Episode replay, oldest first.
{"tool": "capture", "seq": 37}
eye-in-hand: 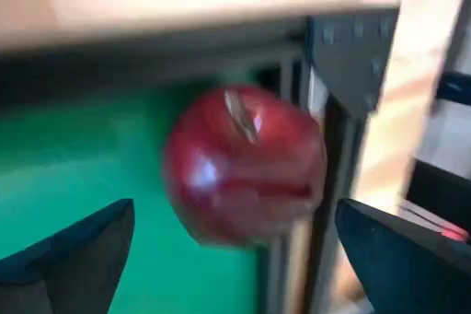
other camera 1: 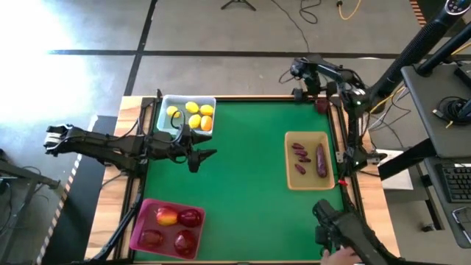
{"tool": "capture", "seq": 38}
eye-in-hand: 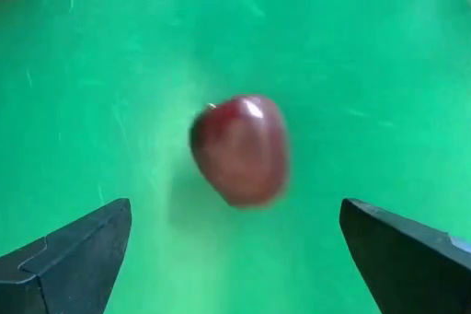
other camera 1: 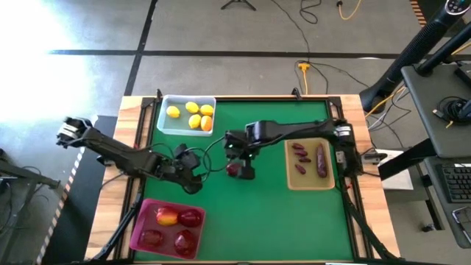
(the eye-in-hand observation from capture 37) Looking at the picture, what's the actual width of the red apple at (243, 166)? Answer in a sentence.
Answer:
The span of the red apple at (243, 166) from edge to edge is 0.073 meters.
